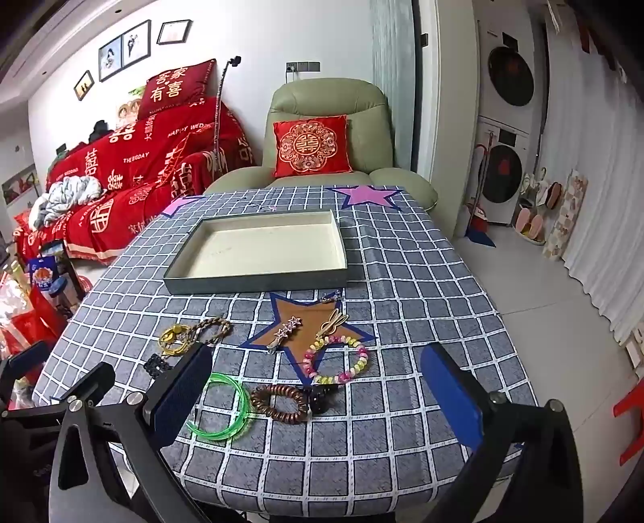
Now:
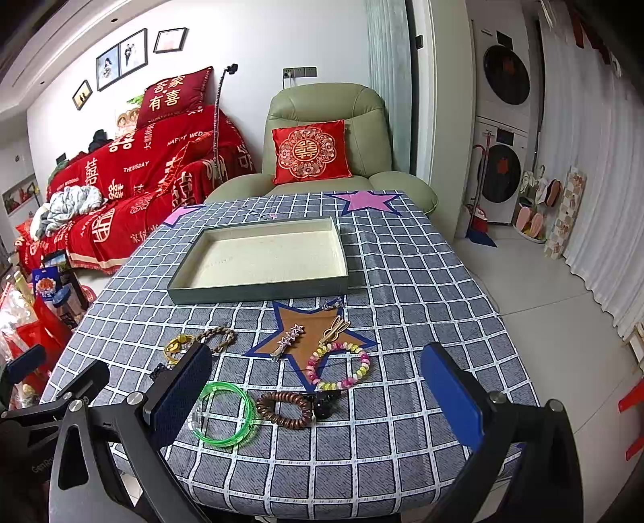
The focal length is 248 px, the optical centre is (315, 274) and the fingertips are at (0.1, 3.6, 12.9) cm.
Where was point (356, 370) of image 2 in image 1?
[353, 364]
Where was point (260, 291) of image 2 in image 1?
[258, 282]
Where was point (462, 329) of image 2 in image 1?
[461, 326]
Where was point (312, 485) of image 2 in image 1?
[306, 481]
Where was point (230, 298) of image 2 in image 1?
[227, 289]
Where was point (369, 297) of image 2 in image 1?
[368, 290]
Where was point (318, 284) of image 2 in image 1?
[316, 276]
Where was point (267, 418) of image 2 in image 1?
[261, 411]
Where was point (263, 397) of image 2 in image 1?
[258, 390]
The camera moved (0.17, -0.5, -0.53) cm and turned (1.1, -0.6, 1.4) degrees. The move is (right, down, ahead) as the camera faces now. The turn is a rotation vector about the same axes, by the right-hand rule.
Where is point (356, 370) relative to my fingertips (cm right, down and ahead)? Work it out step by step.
Match in image 1: (353, 364)
Lens distortion: small
Corrected for the turn = (353, 364) rotated by (-1.1, 0.6, -1.4) degrees = (358, 369)
Parallax in x = 358 - 356 = 2 px, too small to triangulate
Estimated depth ~ 26.9 cm
Right of the camera ~ 4.7 cm
Down from the camera ~ 11.1 cm
Offset = (right, down, depth) - fingertips = (4.7, 11.1, 26.9) - (0.1, 3.6, 12.9) = (4.6, 7.5, 14.0) cm
Would closing now pinch that exact spot? no
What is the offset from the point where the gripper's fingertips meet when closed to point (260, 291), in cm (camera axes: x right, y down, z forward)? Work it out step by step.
Match in image 1: (258, 282)
Lens distortion: small
Corrected for the turn = (258, 282) rotated by (-1.1, 0.6, -1.4) degrees = (261, 288)
Parallax in y = 288 - 291 = -3 px, too small to triangulate
Estimated depth ~ 35.6 cm
Right of the camera = (x - centre x) * depth / focal length = (260 - 315) * 35.6 / 248 = -7.9 cm
Down from the camera = (y - centre y) * depth / focal length = (291 - 274) * 35.6 / 248 = 2.4 cm
Offset = (right, down, depth) - fingertips = (-7.9, 2.4, 35.6) - (0.1, 3.6, 12.9) = (-8.0, -1.2, 22.7) cm
Would closing now pinch that exact spot? no
